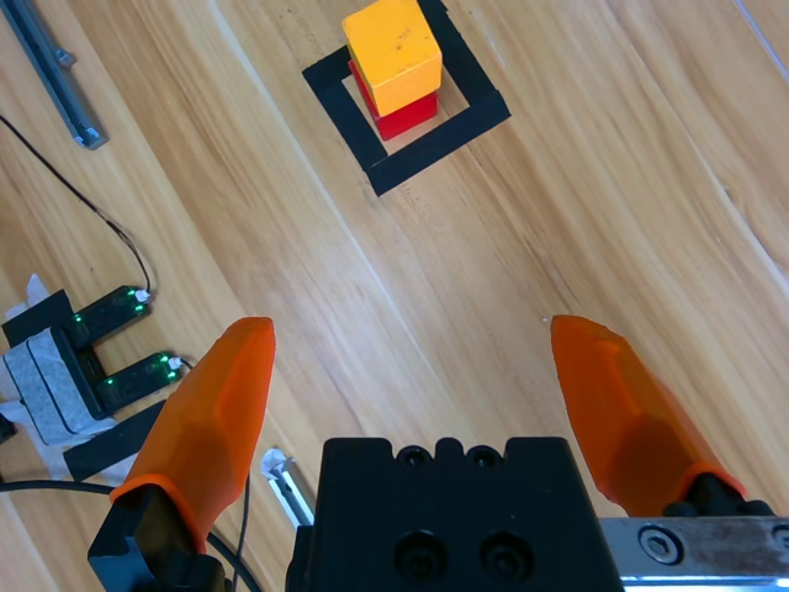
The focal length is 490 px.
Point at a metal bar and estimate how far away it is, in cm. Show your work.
Location: (51, 68)
Edges: (41, 79), (74, 60)
Apparent span = sqrt((74 - 41)^2 + (79 - 60)^2) = 38 px
True span: about 2.7 cm
Distance = focal length * true span / apparent span = 490 * 2.7 / 38 = 34.8 cm
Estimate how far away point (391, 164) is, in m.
0.324
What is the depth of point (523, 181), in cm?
31.6
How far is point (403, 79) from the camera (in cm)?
25.0
